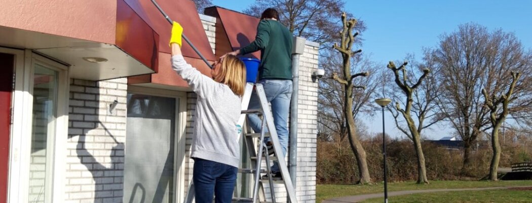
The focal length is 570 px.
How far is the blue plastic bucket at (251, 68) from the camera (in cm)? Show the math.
Endpoints: (250, 57), (250, 82)
True size ≈ 26.0 cm
Apparent size = 82 - 57 = 25 px
Depth = focal length * true size / apparent size = 570 * 26.0 / 25 = 592.8 cm
